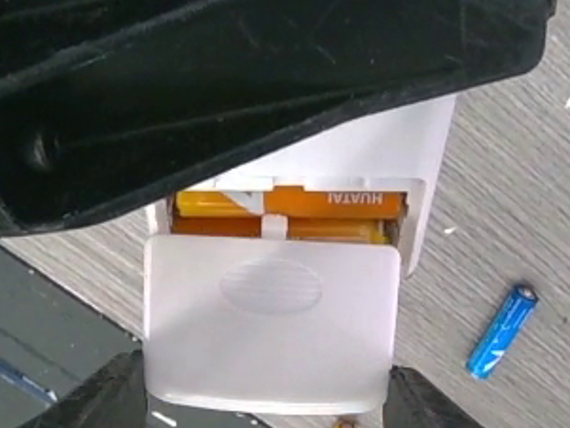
Given the seated battery located at <326, 203> and point <497, 2>, return the one closer to the camera.
point <497, 2>
whether point <372, 40> is farther from the viewer than the white battery cover located at <271, 324>
no
Tell me the distance from the camera to point <425, 29>. Roughly is fine.
approximately 10 cm
How much further away from here is point <124, 224> than point <74, 156>? Roughly is fine.
approximately 18 cm
What is the depth value of point <516, 188>? Roughly is fine.
approximately 27 cm
the depth at point <519, 71>? Roughly is fine.
approximately 11 cm
